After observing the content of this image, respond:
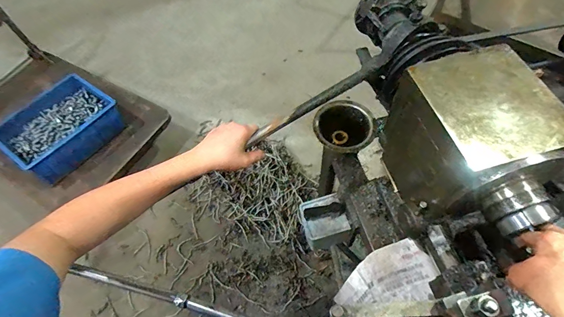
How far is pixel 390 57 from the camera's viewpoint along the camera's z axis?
538mm

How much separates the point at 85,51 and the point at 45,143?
4.073 ft

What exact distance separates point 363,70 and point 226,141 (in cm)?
26.5

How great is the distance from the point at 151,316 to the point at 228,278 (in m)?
0.312

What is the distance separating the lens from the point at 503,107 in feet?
1.320

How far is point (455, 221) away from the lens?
1.746ft

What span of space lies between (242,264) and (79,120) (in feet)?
2.967

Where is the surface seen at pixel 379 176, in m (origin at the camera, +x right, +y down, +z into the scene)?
(0.212, 0.039, 0.703)

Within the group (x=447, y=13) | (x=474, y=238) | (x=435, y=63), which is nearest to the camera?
(x=435, y=63)

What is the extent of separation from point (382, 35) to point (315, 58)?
1471mm

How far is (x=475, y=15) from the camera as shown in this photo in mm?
2034

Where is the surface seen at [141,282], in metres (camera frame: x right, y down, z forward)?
(-0.558, 0.494, 1.287)

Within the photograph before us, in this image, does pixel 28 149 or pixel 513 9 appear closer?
pixel 28 149

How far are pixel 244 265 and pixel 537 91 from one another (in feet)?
3.776

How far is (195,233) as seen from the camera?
1.403 metres

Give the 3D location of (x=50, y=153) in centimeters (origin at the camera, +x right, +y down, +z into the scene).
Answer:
(-90.0, -2.0, 125.6)

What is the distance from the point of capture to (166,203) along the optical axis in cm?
145.3

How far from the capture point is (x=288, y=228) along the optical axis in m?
1.352

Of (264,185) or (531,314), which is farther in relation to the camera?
(264,185)

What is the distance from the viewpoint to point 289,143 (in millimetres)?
1668

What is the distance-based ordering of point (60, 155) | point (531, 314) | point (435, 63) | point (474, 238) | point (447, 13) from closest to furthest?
point (531, 314) < point (435, 63) < point (474, 238) < point (60, 155) < point (447, 13)

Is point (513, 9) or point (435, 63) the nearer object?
point (435, 63)

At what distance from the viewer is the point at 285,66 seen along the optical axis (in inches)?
76.49
